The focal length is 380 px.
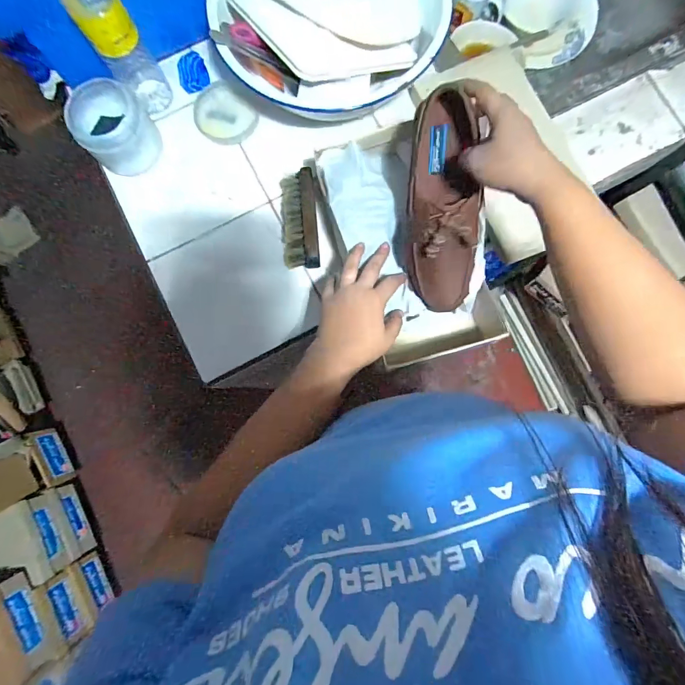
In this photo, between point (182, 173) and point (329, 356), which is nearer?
point (329, 356)

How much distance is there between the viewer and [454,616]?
0.514 ft

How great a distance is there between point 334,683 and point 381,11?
720 millimetres

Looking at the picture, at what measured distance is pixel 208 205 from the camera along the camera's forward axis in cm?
57.7

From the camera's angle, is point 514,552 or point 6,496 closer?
point 514,552

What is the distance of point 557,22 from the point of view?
0.788m

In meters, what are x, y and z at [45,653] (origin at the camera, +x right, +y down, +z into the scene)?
(-0.687, 0.717, 0.882)

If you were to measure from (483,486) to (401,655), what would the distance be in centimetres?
8.3

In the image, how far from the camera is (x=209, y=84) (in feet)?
1.917

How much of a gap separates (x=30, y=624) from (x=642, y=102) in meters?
1.583

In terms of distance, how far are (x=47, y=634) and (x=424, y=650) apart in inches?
47.33

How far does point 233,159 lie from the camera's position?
57.9cm

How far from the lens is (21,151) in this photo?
158.1cm

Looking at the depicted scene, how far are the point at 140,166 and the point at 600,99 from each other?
0.699 meters

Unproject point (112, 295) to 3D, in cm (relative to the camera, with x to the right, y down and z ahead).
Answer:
(-101.1, -20.7, 168.1)

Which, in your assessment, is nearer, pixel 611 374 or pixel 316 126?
pixel 611 374

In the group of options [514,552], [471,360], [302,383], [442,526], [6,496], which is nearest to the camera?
[514,552]

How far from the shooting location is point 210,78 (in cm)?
59.2

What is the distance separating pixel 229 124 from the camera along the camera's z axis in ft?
1.892

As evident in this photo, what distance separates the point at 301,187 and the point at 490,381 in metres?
1.082

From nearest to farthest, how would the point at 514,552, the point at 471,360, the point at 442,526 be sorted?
the point at 514,552, the point at 442,526, the point at 471,360

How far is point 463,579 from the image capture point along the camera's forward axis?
6.60 inches

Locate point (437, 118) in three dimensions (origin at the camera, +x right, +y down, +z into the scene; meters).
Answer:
(0.104, -0.247, 0.424)
